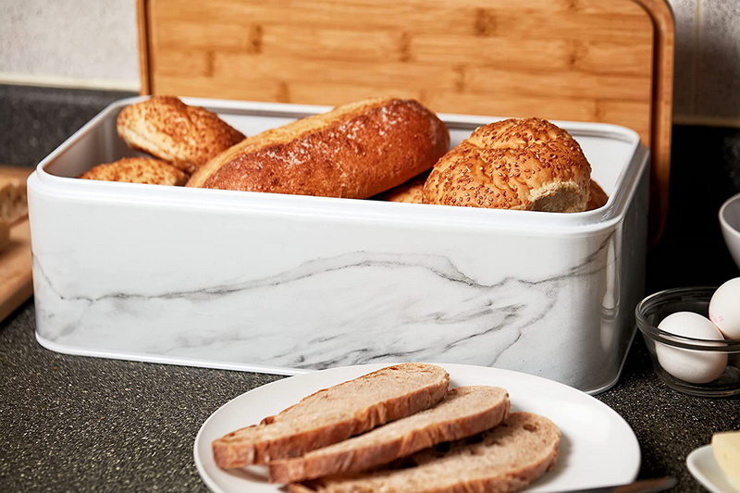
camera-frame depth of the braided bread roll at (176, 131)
The depth of the braided bread roll at (176, 131) is 1077 mm.

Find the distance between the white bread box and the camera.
The white bread box sits 954 mm from the camera.

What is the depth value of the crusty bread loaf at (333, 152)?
In this image, the depth of the crusty bread loaf at (333, 152) is roughly 1009 mm.

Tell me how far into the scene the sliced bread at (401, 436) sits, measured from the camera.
The camera sees the sliced bread at (401, 436) at a depth of 836 mm.

